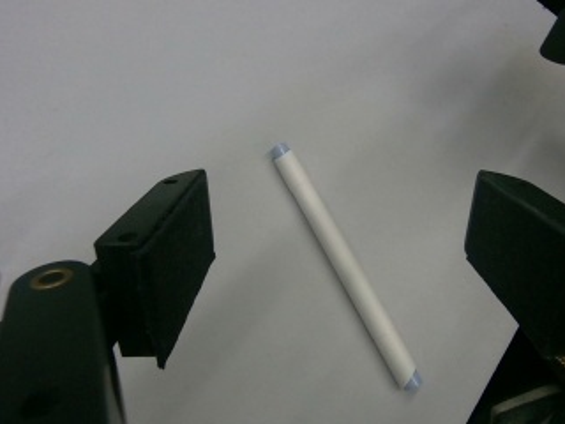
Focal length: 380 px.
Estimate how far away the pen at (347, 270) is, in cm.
20.3
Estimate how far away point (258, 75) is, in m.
0.253
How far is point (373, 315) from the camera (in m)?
0.199
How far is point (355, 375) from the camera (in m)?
0.191
